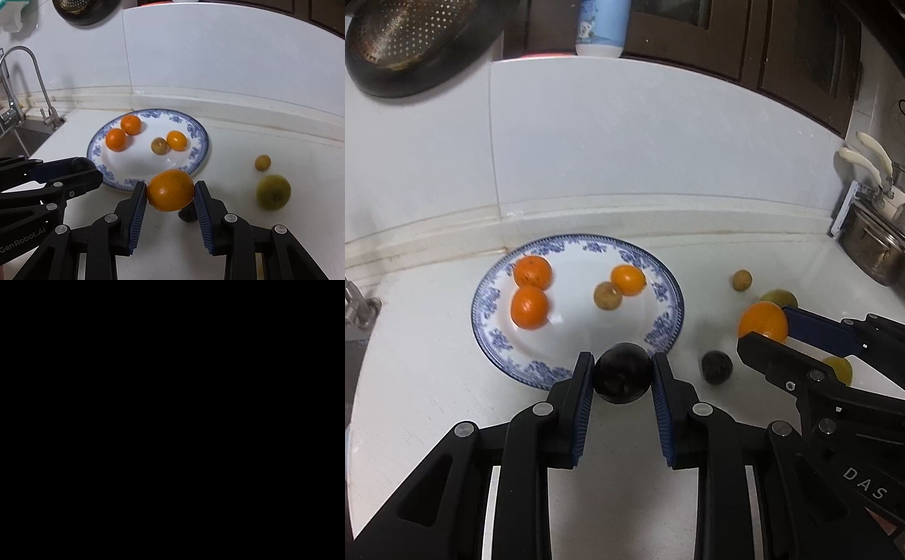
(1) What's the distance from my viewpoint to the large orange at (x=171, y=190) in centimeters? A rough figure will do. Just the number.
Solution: 11
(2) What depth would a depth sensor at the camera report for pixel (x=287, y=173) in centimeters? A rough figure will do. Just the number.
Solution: 24
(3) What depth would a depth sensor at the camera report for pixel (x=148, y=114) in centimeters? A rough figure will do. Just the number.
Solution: 37
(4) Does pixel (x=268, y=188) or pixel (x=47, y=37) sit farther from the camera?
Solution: pixel (x=47, y=37)
